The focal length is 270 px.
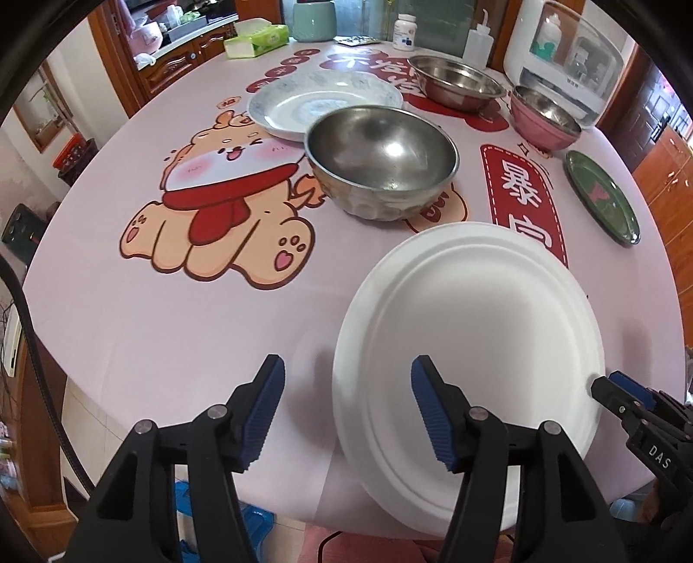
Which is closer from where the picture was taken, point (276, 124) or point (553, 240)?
point (553, 240)

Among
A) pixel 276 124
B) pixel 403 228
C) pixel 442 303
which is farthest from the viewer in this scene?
pixel 276 124

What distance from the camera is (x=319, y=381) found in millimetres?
160

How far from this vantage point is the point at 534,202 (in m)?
0.226

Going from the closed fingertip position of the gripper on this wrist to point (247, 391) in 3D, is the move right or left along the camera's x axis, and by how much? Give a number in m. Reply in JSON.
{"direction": "left", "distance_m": 0.033}

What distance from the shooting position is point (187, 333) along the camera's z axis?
0.555 feet

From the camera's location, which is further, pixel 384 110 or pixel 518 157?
pixel 518 157

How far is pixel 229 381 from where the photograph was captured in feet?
0.518

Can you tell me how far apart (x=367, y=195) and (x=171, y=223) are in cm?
18.5

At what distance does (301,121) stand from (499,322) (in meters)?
0.282

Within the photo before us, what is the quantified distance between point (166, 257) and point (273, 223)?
0.332 ft

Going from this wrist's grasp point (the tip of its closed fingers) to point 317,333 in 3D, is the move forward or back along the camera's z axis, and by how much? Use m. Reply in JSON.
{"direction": "forward", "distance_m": 0.041}

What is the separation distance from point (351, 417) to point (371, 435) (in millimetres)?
15

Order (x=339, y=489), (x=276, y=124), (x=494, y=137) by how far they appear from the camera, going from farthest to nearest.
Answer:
1. (x=494, y=137)
2. (x=276, y=124)
3. (x=339, y=489)

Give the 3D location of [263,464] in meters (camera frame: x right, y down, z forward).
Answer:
(-0.051, 0.108, 0.138)

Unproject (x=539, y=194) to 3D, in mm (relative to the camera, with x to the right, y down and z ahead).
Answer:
(226, -115, 232)

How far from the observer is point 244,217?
0.207 meters

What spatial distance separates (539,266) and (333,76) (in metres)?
0.342

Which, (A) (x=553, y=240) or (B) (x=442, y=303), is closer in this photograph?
(B) (x=442, y=303)

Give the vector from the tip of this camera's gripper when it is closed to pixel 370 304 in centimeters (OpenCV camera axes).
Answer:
(1.6, -2.9, 2.9)

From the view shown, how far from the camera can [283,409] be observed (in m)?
0.153

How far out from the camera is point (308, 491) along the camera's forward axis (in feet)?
0.433

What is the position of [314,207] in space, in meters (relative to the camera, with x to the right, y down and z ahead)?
(-0.025, -0.071, 0.211)

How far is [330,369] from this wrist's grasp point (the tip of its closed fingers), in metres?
0.036

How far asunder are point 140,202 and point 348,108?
0.791 feet

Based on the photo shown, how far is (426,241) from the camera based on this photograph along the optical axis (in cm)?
17.8

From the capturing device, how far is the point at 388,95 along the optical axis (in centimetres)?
25.7
